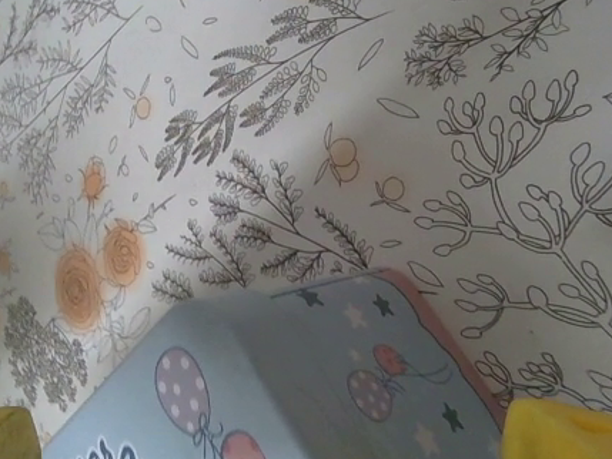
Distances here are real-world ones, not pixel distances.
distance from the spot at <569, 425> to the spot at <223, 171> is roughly fifteen centimetres
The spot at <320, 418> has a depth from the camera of ten centimetres.
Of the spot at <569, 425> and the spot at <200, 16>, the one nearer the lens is the spot at <569, 425>.
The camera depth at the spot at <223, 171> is twenty centimetres.
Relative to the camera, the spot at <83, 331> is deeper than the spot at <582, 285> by thirteen centimetres.
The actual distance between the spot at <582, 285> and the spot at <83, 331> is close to twenty-two centimetres.
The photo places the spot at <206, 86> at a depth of twenty centimetres.
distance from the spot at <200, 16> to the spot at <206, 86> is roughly three centimetres
